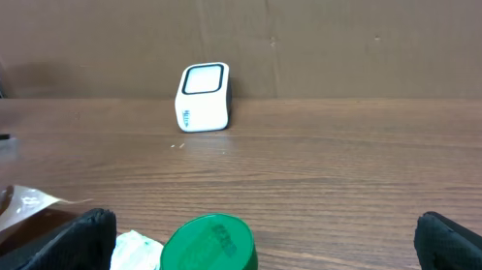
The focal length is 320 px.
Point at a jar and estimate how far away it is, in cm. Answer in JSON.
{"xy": [208, 258], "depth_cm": 21.1}
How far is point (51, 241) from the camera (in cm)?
7.0
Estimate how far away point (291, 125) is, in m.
0.542
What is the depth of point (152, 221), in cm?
36.5
